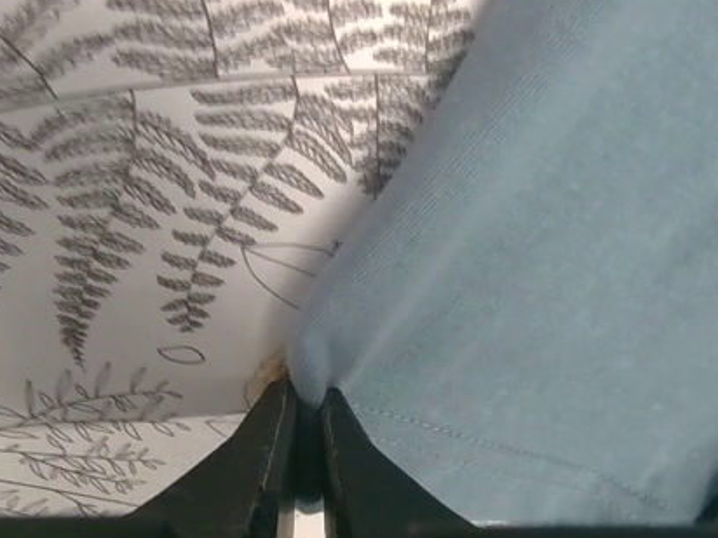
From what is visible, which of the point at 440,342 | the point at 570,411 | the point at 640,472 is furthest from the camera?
the point at 640,472

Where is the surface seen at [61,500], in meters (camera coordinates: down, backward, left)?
(0.054, -0.152, 0.070)

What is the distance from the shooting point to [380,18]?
10.7 centimetres

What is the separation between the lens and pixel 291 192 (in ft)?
0.394

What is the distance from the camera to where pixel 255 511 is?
0.265 ft

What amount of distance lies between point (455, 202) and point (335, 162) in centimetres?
2.4

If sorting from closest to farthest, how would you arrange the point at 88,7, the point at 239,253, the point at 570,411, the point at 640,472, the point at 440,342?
1. the point at 88,7
2. the point at 239,253
3. the point at 440,342
4. the point at 570,411
5. the point at 640,472

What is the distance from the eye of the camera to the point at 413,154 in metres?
0.120

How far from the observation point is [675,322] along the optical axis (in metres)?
0.161

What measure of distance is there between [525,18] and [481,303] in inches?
2.23

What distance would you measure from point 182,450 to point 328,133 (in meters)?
0.081

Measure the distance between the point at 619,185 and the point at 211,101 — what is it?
7.8cm

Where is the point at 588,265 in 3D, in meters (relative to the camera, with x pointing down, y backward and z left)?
(-0.001, -0.144, -0.047)

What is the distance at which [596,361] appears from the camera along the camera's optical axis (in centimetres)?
16.2

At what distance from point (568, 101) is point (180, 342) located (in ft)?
0.275

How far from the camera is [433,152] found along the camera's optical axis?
0.395 ft

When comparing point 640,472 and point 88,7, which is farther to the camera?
point 640,472

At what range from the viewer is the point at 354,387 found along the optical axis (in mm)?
148

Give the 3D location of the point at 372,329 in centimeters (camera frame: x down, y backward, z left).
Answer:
(1.3, -13.9, -0.3)

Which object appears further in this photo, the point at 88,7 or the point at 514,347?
the point at 514,347

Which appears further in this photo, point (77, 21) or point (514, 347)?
point (514, 347)

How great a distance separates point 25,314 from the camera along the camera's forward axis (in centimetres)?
12.2
